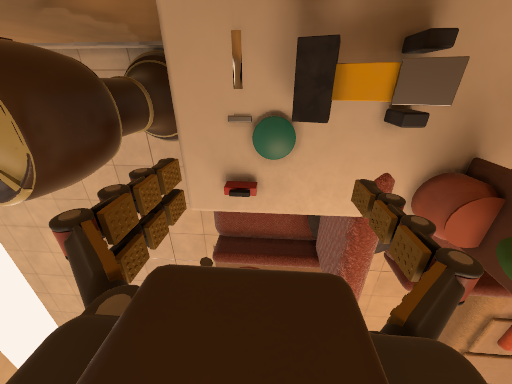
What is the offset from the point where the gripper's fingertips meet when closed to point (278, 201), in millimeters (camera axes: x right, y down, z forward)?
(69, 37, 566)

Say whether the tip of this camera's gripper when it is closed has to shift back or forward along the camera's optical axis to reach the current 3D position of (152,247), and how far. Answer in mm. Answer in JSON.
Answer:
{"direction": "back", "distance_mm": 34}

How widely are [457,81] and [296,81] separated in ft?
0.94

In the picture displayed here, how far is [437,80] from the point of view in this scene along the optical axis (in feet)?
1.28

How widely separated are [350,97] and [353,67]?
0.182 ft

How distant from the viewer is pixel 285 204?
2.420 feet

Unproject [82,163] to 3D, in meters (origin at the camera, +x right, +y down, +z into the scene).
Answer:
(-0.495, -0.081, 0.612)

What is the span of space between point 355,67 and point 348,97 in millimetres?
55

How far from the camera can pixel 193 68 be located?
572mm

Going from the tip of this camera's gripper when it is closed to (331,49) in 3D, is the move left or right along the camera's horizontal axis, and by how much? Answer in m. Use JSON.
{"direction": "right", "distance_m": 0.137}

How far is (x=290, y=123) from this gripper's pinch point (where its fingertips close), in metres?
0.48

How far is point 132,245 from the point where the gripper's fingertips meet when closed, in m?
0.10

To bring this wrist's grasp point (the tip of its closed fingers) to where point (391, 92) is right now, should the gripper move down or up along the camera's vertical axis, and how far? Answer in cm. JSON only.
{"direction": "up", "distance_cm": 19.5}

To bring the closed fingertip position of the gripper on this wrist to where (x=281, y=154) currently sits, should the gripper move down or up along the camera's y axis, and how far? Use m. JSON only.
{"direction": "up", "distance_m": 0.107}

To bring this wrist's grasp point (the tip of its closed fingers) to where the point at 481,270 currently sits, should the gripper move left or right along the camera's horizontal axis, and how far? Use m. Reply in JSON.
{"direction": "right", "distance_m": 0.077}

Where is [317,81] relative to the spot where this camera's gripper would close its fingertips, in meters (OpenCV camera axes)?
(0.119, -0.224, 0.274)

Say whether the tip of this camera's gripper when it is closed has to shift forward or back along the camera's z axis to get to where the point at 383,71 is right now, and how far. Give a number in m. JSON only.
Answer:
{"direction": "forward", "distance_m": 0.251}

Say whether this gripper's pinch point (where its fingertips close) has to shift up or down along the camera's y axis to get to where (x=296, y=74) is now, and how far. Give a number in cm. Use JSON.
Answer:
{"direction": "up", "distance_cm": 24.2}

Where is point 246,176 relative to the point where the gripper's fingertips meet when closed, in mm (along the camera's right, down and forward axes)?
(-39, -47, 533)

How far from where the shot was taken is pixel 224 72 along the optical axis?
0.57 m
